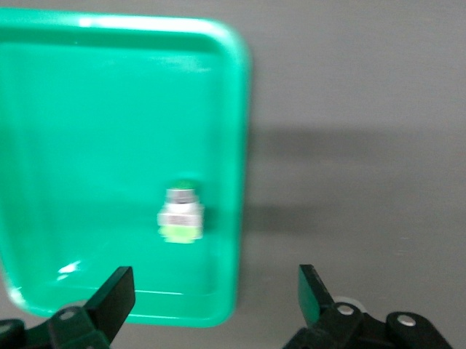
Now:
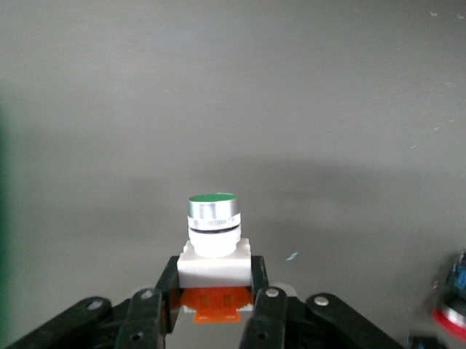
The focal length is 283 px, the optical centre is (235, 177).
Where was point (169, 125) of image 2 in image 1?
[424, 58]
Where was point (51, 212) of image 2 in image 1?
[294, 160]
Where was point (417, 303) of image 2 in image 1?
out of view
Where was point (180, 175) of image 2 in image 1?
[427, 109]
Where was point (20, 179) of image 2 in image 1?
[268, 130]
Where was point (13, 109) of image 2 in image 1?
[270, 59]
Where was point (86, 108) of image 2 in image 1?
[342, 50]
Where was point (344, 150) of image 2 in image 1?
out of view
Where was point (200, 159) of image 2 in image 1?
[451, 91]
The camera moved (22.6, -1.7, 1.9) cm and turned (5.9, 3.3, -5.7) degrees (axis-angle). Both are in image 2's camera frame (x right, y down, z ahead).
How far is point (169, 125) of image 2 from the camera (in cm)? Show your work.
Match in image 1: (424, 58)
Lens distortion: small
Corrected for the turn = (424, 58) rotated by (-5.9, -3.3, 5.7) degrees = (404, 111)
Disparity in x = 404 − 169 = 235 px
Pixels from centre = 404 − 235 = 169 px
Depth = (focal length × move right − pixels from centre × move ahead) ÷ disparity = (283 × 22.6 − 169 × 1.9) ÷ 235 = (6395.8 − 321.1) ÷ 235 = 6074.7 ÷ 235 = 25.8 cm
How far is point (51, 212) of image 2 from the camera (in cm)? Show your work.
Match in image 1: (294, 160)
Lens distortion: small
Corrected for the turn = (294, 160) rotated by (-5.9, -3.3, 5.7) degrees = (277, 194)
Disparity in x = 277 − 51 = 226 px
Pixels from centre = 277 − 235 = 42 px
Depth = (focal length × move right − pixels from centre × move ahead) ÷ disparity = (283 × 22.6 − 42 × 1.9) ÷ 226 = (6395.8 − 79.8) ÷ 226 = 6316 ÷ 226 = 27.9 cm
